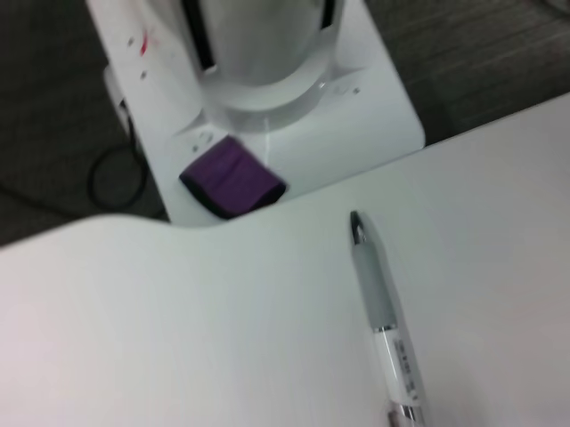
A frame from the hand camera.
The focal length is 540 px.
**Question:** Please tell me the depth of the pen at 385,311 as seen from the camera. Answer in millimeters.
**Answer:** About 238 millimeters.

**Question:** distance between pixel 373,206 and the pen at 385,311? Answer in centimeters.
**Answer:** About 5.0 centimeters.

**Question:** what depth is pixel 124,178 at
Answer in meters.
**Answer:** About 1.060 meters.

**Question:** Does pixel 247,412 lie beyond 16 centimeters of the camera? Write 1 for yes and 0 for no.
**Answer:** 1

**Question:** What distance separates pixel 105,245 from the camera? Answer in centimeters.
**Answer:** About 25.1 centimeters.

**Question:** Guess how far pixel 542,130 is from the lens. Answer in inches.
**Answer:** About 10.4 inches.

